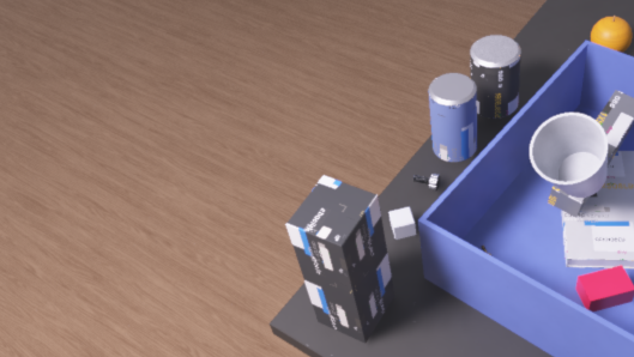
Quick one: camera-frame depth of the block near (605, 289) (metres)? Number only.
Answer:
0.82
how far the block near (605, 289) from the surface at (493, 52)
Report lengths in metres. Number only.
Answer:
0.39
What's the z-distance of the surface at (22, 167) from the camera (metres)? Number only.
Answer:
2.24
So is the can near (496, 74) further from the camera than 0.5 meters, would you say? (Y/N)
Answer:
Y
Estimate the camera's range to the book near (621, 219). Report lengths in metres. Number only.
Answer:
0.90
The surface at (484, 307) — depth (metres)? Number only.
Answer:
0.86
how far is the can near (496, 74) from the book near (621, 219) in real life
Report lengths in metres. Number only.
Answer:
0.27
